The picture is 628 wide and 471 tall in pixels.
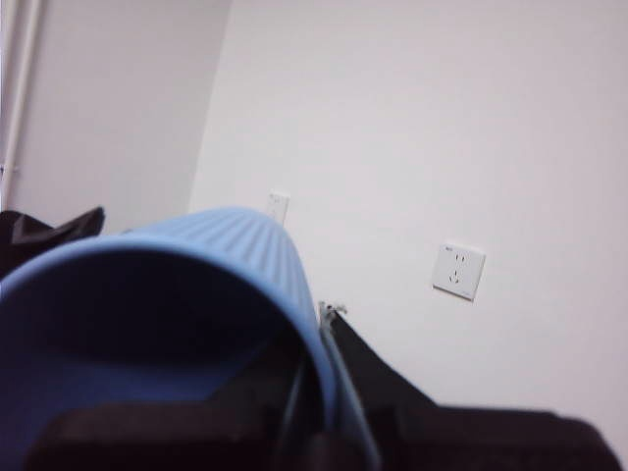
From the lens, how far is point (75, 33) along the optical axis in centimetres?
107.3

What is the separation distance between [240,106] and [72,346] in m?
1.103

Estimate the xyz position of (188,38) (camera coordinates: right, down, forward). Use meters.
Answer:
(-0.349, -0.513, 1.167)

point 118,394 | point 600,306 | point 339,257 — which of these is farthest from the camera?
point 339,257

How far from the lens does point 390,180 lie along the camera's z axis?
90.4 cm

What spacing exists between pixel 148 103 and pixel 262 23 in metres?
0.366

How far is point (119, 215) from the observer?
1.233 metres

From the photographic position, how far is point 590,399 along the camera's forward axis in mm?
673

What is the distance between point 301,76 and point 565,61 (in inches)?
22.01

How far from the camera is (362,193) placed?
0.943m

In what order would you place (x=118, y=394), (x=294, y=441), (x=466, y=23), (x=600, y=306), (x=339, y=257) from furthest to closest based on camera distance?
(x=339, y=257) → (x=466, y=23) → (x=600, y=306) → (x=118, y=394) → (x=294, y=441)

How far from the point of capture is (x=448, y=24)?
839 mm

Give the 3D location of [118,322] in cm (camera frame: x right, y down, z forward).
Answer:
(-7.0, 3.0, 15.2)

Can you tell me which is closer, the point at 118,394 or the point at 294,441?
the point at 294,441

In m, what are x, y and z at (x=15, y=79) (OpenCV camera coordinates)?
(-0.729, -0.367, 1.051)

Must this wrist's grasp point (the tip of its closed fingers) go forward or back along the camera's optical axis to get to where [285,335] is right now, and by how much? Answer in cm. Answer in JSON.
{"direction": "back", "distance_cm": 2.4}

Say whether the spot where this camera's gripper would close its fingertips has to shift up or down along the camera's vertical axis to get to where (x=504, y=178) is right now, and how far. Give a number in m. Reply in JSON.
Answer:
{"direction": "up", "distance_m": 0.122}

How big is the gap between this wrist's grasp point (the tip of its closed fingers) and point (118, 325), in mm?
73

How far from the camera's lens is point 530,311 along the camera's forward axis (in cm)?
72.9

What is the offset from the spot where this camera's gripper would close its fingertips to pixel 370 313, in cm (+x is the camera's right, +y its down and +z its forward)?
(10.1, 14.0, 78.7)

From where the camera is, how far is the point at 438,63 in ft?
2.784

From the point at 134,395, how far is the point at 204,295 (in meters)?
0.057

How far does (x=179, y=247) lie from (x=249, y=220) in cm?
8.6

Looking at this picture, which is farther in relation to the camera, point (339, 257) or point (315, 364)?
point (339, 257)

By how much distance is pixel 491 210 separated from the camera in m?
0.774

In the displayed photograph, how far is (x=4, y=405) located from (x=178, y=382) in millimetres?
59
